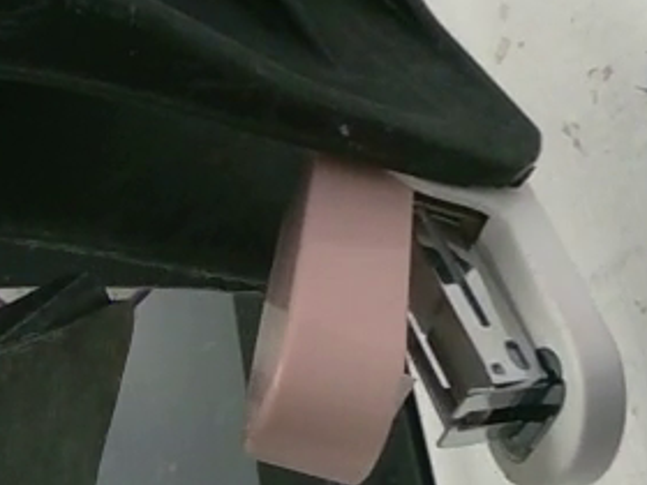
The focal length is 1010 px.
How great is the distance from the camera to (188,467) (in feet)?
2.043

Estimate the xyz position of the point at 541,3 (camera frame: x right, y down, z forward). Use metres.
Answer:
(0.086, -0.094, 0.384)

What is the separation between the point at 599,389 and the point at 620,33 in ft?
0.798

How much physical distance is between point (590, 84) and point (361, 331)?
25.9cm

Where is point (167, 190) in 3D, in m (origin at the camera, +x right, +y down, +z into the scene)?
(-0.025, -0.009, 0.168)

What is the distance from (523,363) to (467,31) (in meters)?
0.310

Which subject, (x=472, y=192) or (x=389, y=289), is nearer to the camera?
(x=389, y=289)

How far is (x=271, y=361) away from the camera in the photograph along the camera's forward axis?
12.8 cm

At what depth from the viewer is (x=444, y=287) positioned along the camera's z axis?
0.468 feet

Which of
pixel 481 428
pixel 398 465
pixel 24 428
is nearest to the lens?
pixel 24 428

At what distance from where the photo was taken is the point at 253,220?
0.559ft

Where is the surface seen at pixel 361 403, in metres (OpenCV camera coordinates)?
(0.005, 0.019, 0.125)

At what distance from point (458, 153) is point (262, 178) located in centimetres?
4.3

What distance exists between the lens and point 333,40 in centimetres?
14.6

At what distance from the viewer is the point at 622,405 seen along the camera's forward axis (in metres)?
0.133

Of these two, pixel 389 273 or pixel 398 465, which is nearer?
pixel 389 273

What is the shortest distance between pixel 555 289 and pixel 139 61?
0.064 metres

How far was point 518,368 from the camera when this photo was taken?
0.444ft

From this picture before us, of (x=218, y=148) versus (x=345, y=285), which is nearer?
(x=345, y=285)

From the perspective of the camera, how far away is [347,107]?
0.138 meters

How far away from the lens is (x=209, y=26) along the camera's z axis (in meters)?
0.138

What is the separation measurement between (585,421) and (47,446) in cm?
6.7

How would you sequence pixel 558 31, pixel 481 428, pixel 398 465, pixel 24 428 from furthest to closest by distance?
pixel 398 465 > pixel 558 31 > pixel 481 428 > pixel 24 428
